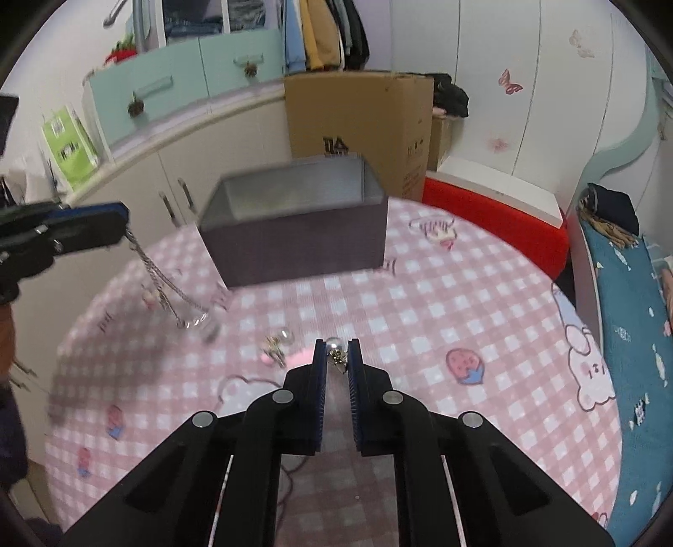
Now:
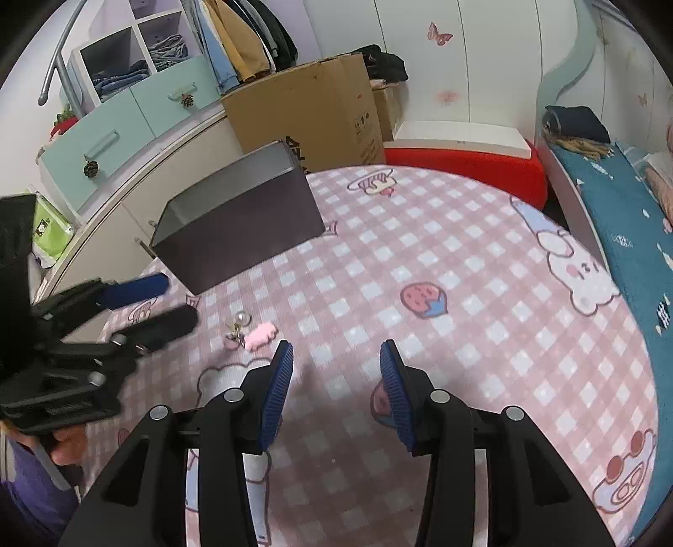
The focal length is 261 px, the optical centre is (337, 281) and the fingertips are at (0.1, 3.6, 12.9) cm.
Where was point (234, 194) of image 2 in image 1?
[304, 205]
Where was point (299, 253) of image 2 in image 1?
[353, 281]
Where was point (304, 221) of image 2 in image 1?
[366, 250]
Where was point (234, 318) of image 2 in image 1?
[273, 330]
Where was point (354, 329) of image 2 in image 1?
[399, 378]
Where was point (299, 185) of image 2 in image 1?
[377, 216]
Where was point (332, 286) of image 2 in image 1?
[384, 329]
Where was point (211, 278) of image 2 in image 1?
[250, 275]
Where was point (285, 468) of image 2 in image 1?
[306, 496]
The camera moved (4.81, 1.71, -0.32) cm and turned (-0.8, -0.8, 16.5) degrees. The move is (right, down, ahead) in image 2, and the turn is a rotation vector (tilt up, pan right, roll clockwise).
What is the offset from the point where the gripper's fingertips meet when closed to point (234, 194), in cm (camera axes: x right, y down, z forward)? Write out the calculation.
Match in image 1: (304, 205)
Lens distortion: too large to triangulate
Depth by eye ≈ 26.2 cm
Right of the camera ≈ -11.4 cm
Down from the camera ≈ -9.7 cm
From the fingertips = (right, down, depth) - fingertips = (-11.4, -9.7, 26.2) - (0.1, 3.6, 12.9) = (-11.5, -13.3, 13.3) cm
If I closed now, would that point be between the fingertips? no
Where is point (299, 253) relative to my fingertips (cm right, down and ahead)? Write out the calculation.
Match in image 1: (353, 281)
Lens distortion: small
With the camera's turn undone = (353, 281) rotated by (0.8, 0.8, -16.5) degrees = (355, 272)
Shift in x = 355 - 299 = 56 px
Pixels from centre = 355 - 337 = 18 px
Depth = (focal length * move right - pixels from centre * move ahead) / shift = (261 * 4.81 - 18 * (-0.32)) / 56 = (1255.41 - (-5.76)) / 56 = 1261.17 / 56 = 22.5 cm
Right of the camera = (x - centre x) * depth / focal length = (299 - 337) * 22.5 / 261 = -3.3 cm
Down from the camera = (y - centre y) * depth / focal length = (253 - 281) * 22.5 / 261 = -2.4 cm
From the fingertips = (right, down, depth) - fingertips = (-3.3, -2.4, 22.5) - (0.1, 3.6, 12.9) = (-3.4, -6.0, 9.6) cm
If I closed now, would that point be between the fingertips? no
